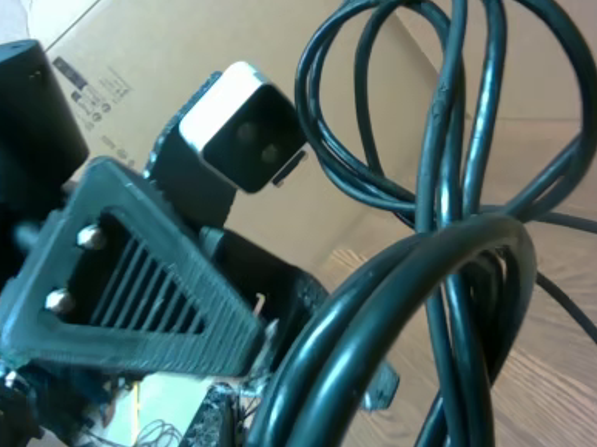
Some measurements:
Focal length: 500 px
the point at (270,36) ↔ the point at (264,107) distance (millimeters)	841
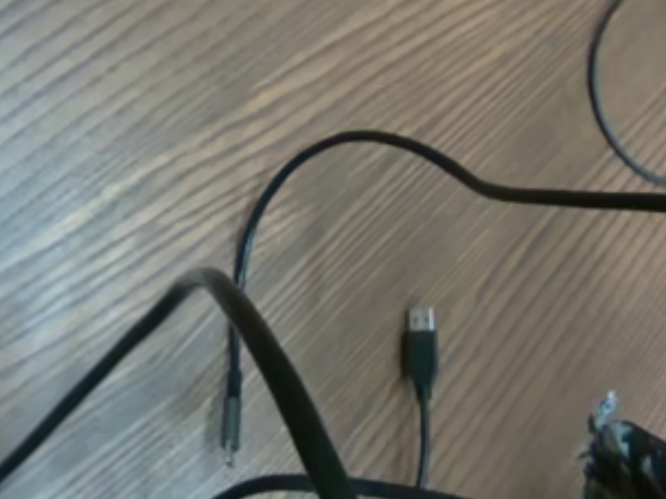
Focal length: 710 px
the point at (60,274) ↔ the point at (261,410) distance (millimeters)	114
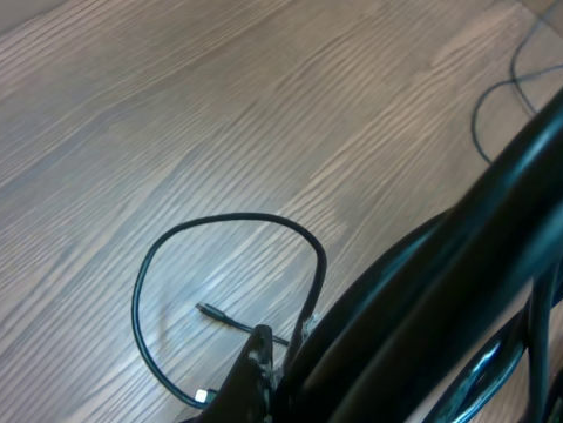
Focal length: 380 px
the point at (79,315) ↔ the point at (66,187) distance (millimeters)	134
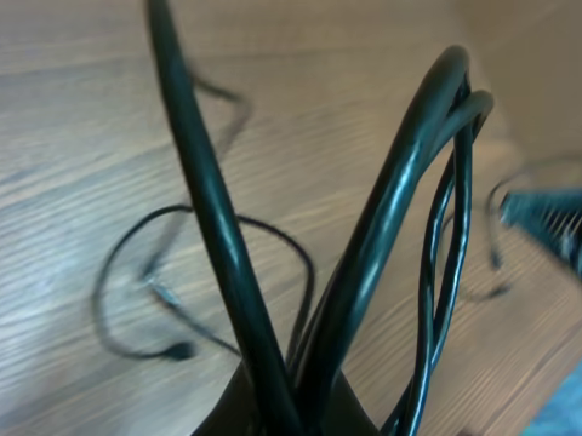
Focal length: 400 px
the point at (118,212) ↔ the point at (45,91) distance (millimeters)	136
